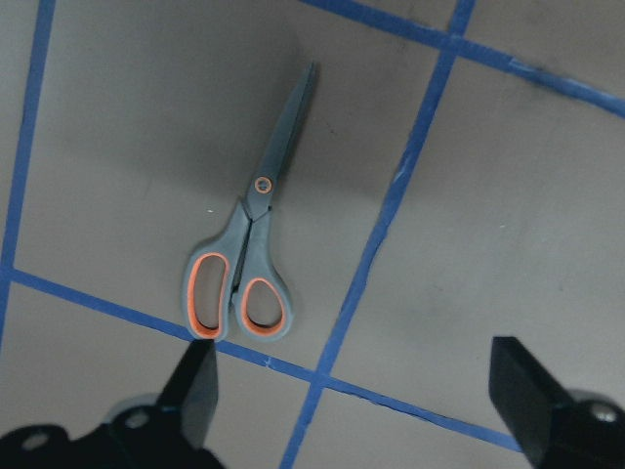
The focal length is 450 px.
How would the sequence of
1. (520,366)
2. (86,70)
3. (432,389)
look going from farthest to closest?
(432,389), (86,70), (520,366)

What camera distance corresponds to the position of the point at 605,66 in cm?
27.3

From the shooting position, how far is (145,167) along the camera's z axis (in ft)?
1.00

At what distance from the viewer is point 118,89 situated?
11.75 inches

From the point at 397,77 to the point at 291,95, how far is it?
6.7cm

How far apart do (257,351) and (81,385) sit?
0.462 feet

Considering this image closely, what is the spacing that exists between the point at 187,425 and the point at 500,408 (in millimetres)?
89

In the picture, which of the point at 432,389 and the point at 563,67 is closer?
the point at 563,67

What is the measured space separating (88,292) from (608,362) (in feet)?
1.22

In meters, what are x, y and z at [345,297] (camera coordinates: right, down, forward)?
(0.020, 0.044, 0.314)

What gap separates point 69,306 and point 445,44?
31.4cm

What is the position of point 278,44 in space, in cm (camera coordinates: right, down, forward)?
(-2.4, -11.9, 28.5)

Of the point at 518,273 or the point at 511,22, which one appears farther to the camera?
the point at 518,273

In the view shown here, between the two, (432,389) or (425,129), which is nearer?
(425,129)

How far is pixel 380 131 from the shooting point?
29.0 centimetres

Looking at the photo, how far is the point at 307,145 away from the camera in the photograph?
295mm

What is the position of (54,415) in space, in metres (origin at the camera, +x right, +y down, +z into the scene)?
(-0.205, 0.142, 0.351)

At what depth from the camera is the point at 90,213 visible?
315 mm

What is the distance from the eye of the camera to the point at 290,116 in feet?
0.93

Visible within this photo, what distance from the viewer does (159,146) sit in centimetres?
30.2

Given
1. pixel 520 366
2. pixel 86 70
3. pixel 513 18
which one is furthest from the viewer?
pixel 86 70

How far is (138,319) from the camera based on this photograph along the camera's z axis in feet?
1.07

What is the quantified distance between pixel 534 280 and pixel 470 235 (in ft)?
0.18
